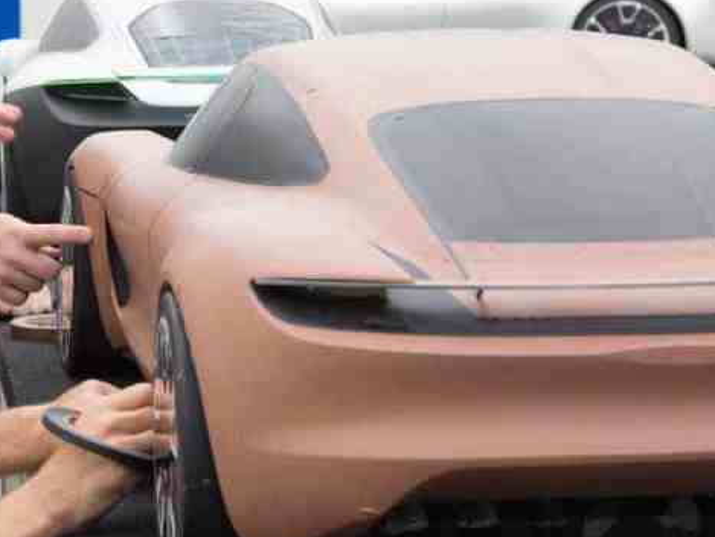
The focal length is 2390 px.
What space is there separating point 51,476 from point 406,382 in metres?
0.40

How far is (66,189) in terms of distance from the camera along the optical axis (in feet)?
10.9

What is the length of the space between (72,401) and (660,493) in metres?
0.65

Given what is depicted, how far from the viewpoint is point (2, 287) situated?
3.06 metres

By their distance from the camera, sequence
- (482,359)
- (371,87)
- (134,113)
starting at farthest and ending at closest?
(134,113)
(371,87)
(482,359)

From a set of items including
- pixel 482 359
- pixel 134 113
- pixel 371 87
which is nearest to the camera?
pixel 482 359

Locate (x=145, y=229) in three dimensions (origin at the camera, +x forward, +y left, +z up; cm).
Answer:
(274, 24, 4)

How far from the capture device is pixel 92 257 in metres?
3.06

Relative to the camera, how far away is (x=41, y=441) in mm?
2542

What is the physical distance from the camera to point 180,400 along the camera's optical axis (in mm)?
2327

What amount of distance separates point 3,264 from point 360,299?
2.91ft

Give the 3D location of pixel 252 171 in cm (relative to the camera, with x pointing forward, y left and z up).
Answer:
(264, 12, 11)

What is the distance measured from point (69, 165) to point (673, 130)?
1.08 m

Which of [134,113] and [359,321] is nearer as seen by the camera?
[359,321]

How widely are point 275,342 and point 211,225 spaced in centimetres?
24

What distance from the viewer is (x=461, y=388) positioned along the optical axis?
2.22 metres

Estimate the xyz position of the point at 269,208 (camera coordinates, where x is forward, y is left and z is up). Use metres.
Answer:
(2.46, 0.09, 0.06)

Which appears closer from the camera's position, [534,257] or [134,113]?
[534,257]

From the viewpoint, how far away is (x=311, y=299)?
2.29m

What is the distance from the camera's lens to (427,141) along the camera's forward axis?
2477mm

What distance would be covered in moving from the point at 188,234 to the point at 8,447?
312 millimetres

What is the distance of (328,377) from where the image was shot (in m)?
2.23
